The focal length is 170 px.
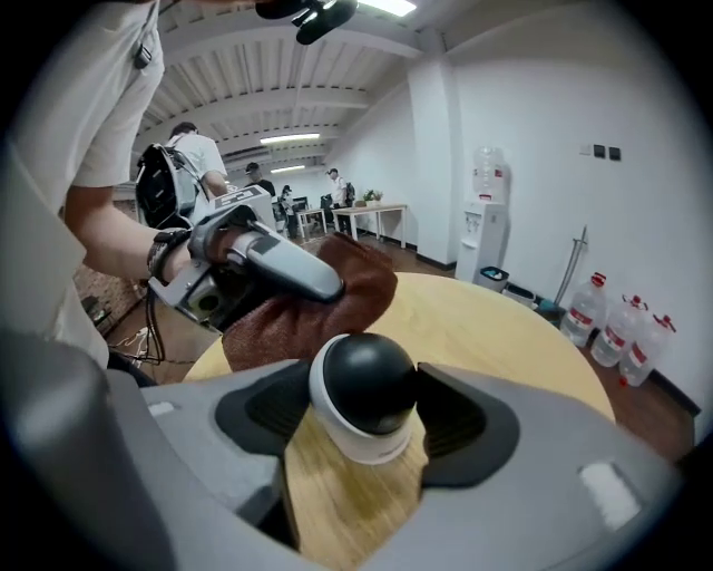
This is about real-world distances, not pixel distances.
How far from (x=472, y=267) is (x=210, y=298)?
162.9 centimetres

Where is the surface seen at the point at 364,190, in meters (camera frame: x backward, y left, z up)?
(-3.266, -0.099, 1.805)

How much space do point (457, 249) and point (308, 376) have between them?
1976 mm

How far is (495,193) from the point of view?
40.73 inches

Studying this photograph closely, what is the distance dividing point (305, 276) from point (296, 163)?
18.883 feet

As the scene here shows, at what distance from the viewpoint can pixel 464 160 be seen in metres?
1.292

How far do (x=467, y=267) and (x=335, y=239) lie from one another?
1.597 meters

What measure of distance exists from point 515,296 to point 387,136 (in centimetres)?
269.4

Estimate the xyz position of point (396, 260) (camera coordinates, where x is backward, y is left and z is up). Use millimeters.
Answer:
(-2256, -489, 232)

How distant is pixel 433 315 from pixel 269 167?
18.900ft

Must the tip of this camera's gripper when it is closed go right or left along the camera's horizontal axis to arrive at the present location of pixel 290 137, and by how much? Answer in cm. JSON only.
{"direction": "left", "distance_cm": 127.8}

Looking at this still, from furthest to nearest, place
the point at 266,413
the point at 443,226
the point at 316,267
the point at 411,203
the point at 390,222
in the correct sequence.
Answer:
the point at 390,222 > the point at 411,203 > the point at 443,226 > the point at 316,267 > the point at 266,413

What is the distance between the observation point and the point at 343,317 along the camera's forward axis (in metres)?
0.111

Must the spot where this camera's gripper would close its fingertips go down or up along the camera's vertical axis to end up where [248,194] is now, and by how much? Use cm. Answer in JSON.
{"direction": "up", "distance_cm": 14.1}

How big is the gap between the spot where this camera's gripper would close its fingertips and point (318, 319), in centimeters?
3.3

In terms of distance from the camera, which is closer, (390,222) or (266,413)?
(266,413)

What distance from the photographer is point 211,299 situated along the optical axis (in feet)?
0.361

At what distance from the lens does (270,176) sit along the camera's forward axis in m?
4.207

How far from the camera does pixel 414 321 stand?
0.840 ft

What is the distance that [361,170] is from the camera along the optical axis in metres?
3.126

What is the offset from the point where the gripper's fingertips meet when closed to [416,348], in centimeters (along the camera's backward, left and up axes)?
(-10.3, -8.2, -4.2)

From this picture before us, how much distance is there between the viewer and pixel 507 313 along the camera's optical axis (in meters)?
0.238

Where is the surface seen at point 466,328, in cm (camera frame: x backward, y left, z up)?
(-22.7, -16.2, -7.8)

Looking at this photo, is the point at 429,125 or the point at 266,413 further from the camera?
the point at 429,125

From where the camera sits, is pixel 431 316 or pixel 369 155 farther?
pixel 369 155

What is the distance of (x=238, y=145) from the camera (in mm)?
2689

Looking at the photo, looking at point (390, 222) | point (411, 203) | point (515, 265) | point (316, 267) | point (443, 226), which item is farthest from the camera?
point (390, 222)
